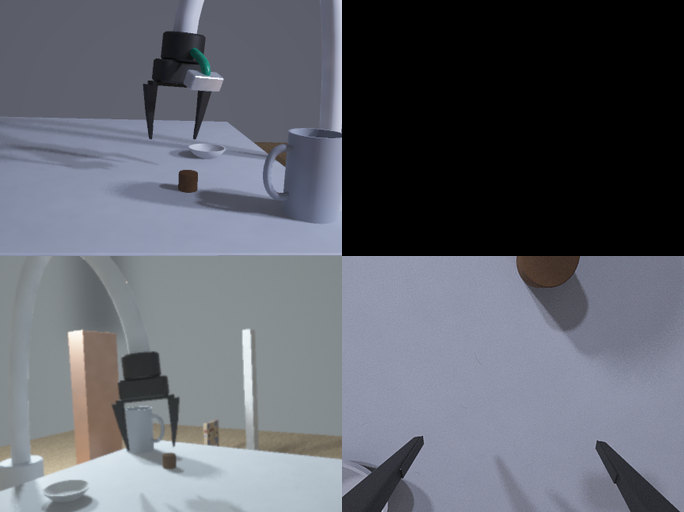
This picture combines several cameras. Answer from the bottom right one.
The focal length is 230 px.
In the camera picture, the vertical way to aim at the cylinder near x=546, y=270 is up.
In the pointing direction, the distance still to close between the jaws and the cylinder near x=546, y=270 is 3.3 centimetres.
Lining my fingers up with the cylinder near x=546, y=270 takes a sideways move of 1.8 centimetres to the right.
